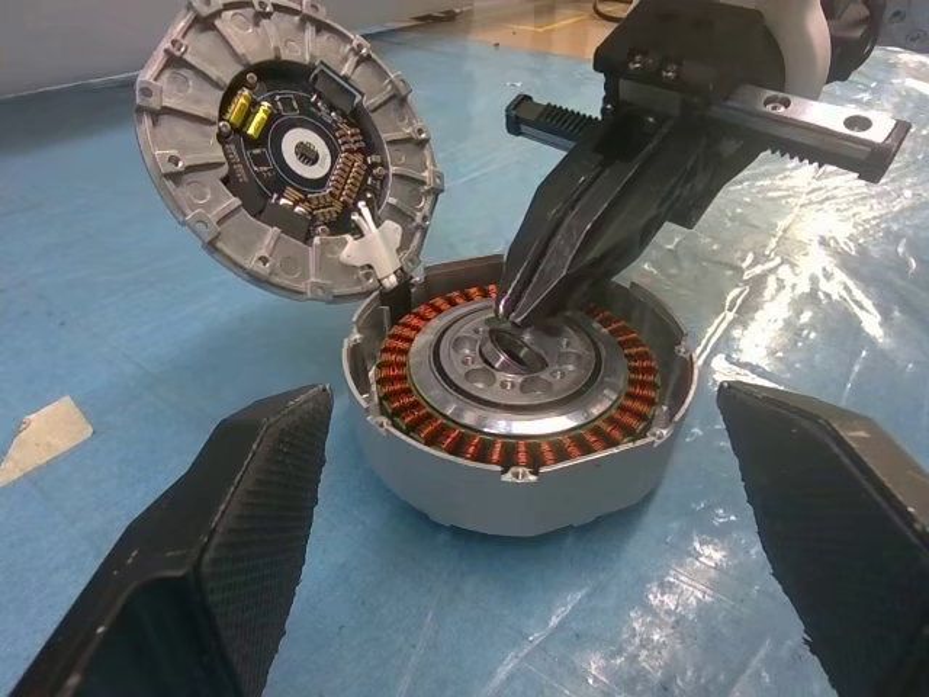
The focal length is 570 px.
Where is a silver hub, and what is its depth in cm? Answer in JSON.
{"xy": [504, 381], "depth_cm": 14.6}
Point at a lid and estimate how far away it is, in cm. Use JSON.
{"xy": [279, 129], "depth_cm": 16.1}
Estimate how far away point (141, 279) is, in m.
0.242
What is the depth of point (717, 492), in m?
0.155
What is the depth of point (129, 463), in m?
0.163
